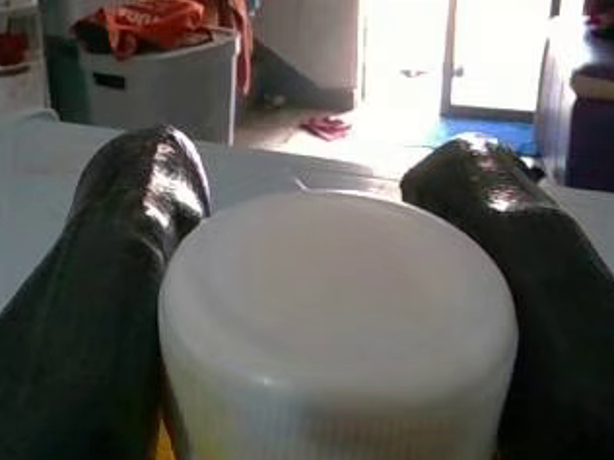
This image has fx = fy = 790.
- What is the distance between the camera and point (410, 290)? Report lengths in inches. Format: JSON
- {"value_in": 2.6}
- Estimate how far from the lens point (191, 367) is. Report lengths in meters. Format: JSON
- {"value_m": 0.062}
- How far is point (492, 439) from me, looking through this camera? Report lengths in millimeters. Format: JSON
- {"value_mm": 66}
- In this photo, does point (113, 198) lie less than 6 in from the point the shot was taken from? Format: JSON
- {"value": true}
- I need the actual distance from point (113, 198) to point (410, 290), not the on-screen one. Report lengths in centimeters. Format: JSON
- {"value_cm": 2.9}
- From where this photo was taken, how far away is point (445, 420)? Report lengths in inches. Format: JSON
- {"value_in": 2.4}
